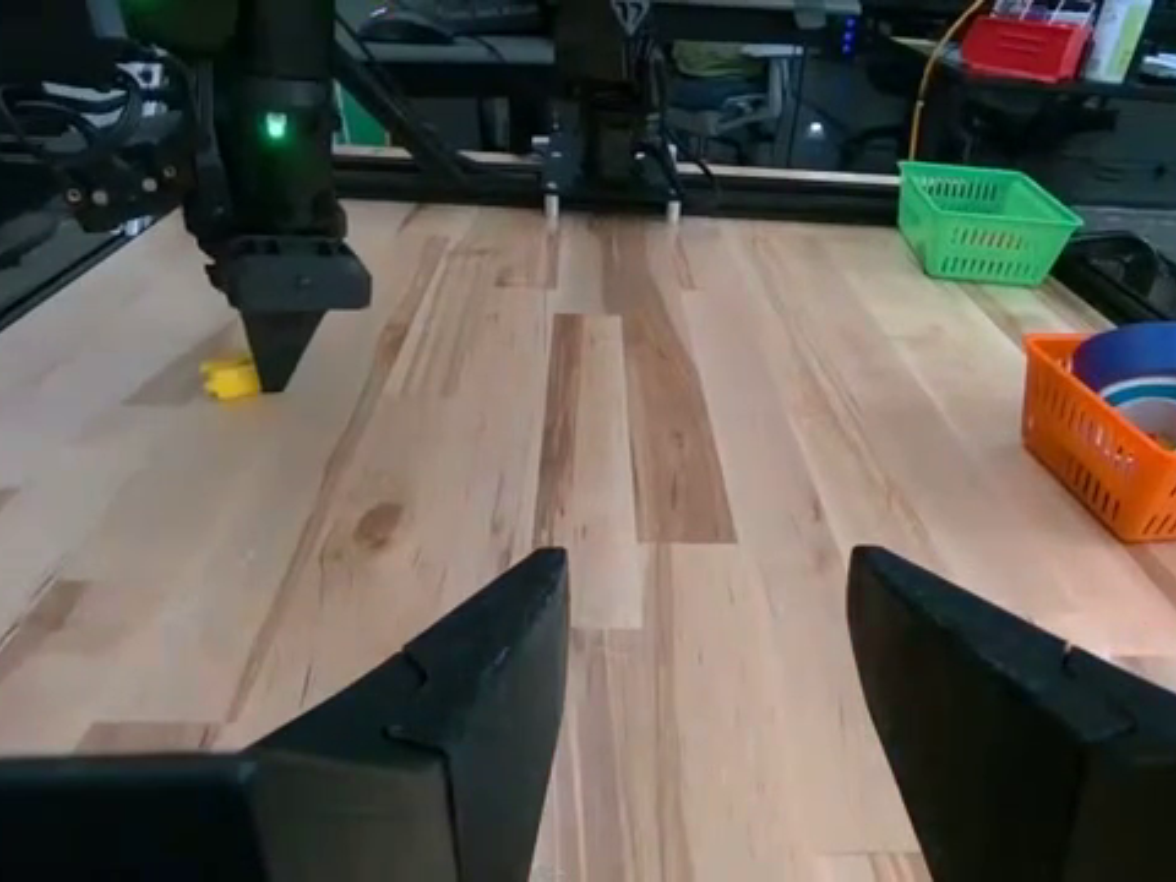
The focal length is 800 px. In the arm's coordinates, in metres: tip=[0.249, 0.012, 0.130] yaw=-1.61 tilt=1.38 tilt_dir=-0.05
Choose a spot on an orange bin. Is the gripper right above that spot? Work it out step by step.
Orange bin: at (1164, 493)
Going straight down, the gripper lands: below the image
Gap right in the image ≈ 0.216 m
Gap up in the image ≈ 0.192 m
Image right, in the arm's axes = (cos(yaw), sin(yaw)) = (cos(-1.61), sin(-1.61)) = (-0.039, -0.999)
Image up, in the arm's axes = (-sin(yaw), cos(yaw)) = (0.999, -0.039)
Move = gap right × image right + gap up × image up = 0.216 × (-0.039, -0.999) + 0.192 × (0.999, -0.039) = (0.183, -0.223) m
Goal = tip + move = (0.249, 0.012) + (0.183, -0.223) = (0.432, -0.211) m
Length of the move = √(0.183² + (-0.223)²) = 0.288 m
Lined up (within 0.02 m)? 0.288 ≥ 0.02, so no
